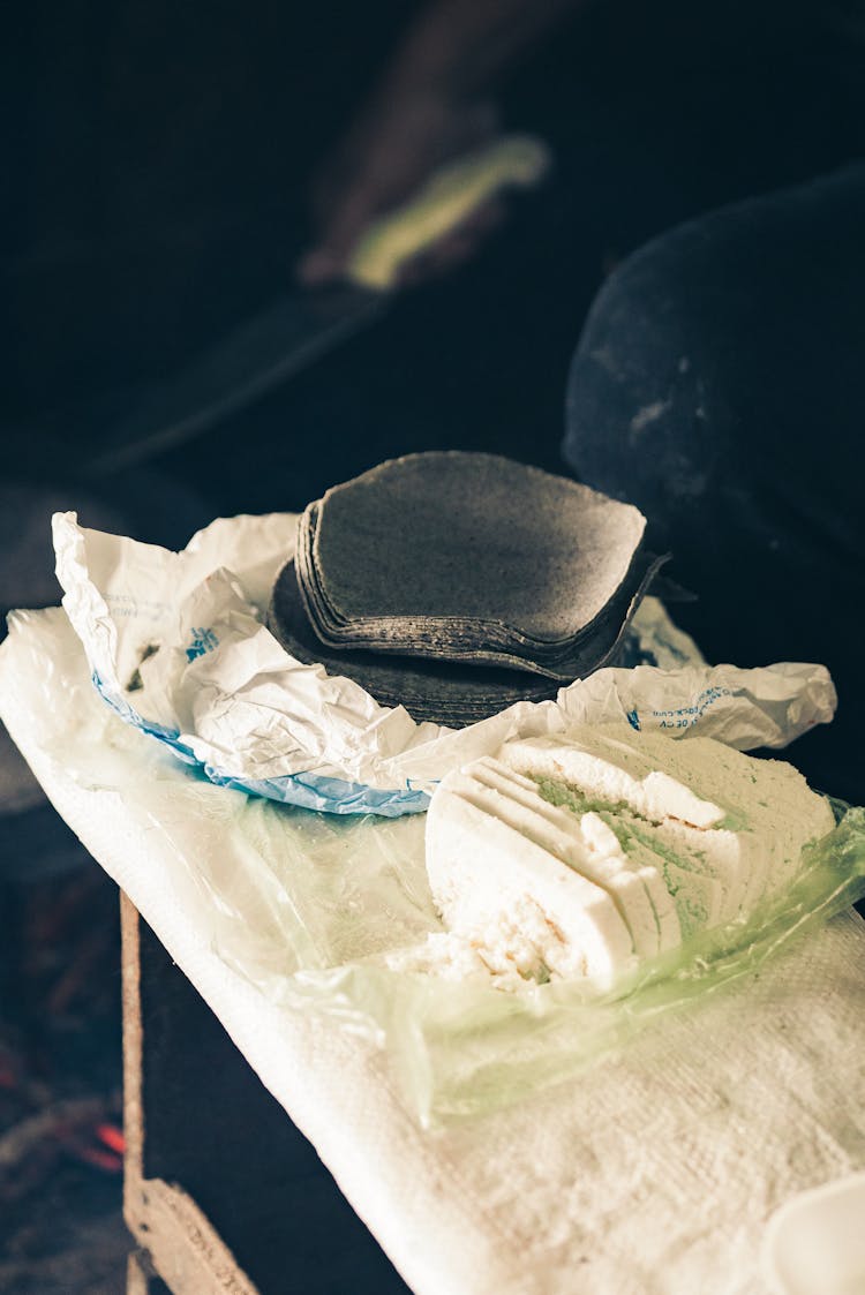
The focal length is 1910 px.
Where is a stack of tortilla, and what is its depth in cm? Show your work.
Position in the image: (463, 582)
Edges: (272, 599), (656, 567)
Apparent size = √((656 - 272)² + (599 - 567)²) = 385 px
Physical size ≈ 15.5 cm
Depth = focal length × physical size / apparent size = 1910 × 15.5 / 385 = 76.9 cm
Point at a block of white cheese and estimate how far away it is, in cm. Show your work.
Position in the image: (609, 849)
Edges: (430, 875), (830, 813)
Apparent size = √((830 - 430)² + (875 - 813)²) = 405 px
Physical size ≈ 13.6 cm
Depth = focal length × physical size / apparent size = 1910 × 13.6 / 405 = 64.1 cm
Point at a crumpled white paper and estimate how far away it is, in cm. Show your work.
Position in the image: (325, 720)
Edges: (80, 635), (824, 720)
Apparent size = √((824 - 80)² + (720 - 635)²) = 749 px
Physical size ≈ 28.8 cm
Depth = focal length × physical size / apparent size = 1910 × 28.8 / 749 = 73.4 cm
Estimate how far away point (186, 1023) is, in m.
0.752
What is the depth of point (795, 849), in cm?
66.5
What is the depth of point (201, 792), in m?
0.721
